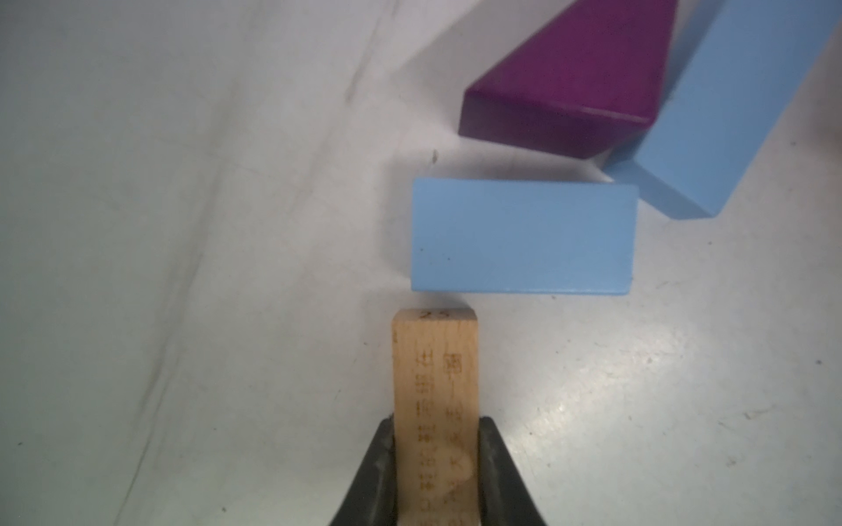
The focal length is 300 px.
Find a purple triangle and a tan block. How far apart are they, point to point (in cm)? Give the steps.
Purple triangle: pixel (573, 82), depth ≈ 6.1 cm
Tan block: pixel (435, 373), depth ≈ 7.7 cm
Offset in the image plane ≈ 6.8 cm
Depth offset = 7.7 - 6.1 = 1.6 cm
Straight-line distance = √(offset in the image plane² + depth offset²) = √(6.8² + 1.6²) = 7.0 cm
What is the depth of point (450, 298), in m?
0.092
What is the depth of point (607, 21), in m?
0.059
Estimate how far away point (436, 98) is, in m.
0.085
